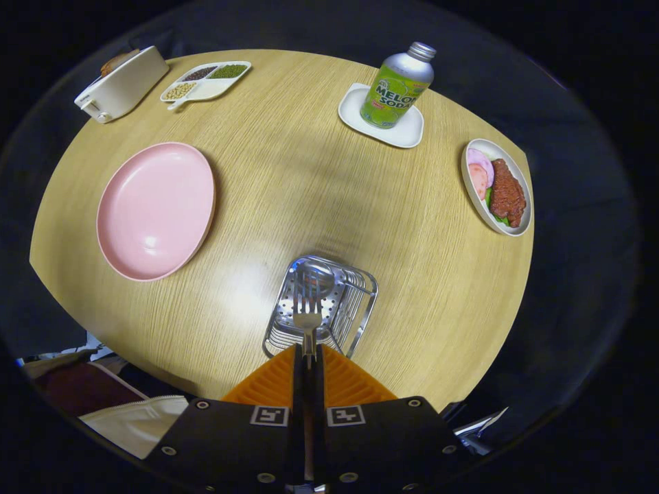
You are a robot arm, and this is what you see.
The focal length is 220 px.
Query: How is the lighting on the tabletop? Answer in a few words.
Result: Bright, with some glare
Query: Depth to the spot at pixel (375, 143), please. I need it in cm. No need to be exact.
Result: 29 centimeters
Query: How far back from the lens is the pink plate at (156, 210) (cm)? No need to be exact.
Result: 23 centimeters
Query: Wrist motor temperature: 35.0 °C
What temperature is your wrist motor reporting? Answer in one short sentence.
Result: My wrist motor is reporting 35.0 °C.
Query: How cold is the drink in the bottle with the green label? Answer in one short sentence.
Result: I can't tell the drink's temperature from a photo.
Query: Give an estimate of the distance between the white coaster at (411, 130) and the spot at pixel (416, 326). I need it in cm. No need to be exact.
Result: 34 centimeters
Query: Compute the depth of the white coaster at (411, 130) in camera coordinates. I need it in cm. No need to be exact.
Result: 30 centimeters
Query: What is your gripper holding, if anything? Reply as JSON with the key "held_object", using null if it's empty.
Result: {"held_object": "fork"}
